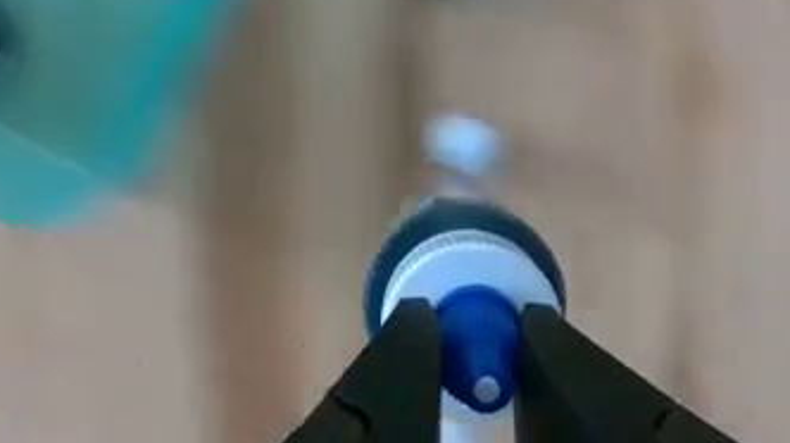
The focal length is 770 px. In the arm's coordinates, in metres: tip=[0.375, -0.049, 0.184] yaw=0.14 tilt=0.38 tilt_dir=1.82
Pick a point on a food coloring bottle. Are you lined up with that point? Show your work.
Food coloring bottle: pixel (469, 272)
Spot straight below the gripper: (495, 347)
Offset right in the picture: about -0.004 m
Offset up in the picture: about 0.011 m
Picture right, in the arm's axes = (cos(yaw), sin(yaw)) = (cos(0.14), sin(0.14)) = (0.990, 0.140)
Picture up, in the arm's axes = (-sin(yaw), cos(yaw)) = (-0.140, 0.990)
Move = offset right * picture right + offset up * picture up = -0.004 * (0.990, 0.140) + 0.011 * (-0.140, 0.990) = (-0.005, 0.010) m
Target = tip + move = (0.375, -0.049) + (-0.005, 0.010) = (0.370, -0.039) m
Length of the move = sqrt((-0.005)^2 + 0.010^2) = 0.011 m
Lined up (within 0.02 m)? 0.011 < 0.02, so yes
